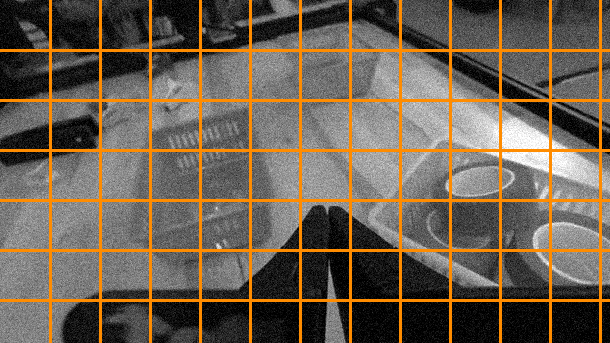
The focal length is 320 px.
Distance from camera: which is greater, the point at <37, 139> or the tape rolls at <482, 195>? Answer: the point at <37, 139>
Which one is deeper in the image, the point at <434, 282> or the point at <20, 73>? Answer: the point at <20, 73>
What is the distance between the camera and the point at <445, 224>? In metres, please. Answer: 0.210 meters
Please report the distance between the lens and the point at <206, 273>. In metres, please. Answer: 0.262 meters
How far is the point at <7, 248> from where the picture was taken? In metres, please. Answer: 0.307 meters
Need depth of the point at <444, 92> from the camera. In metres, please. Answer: 0.429 meters
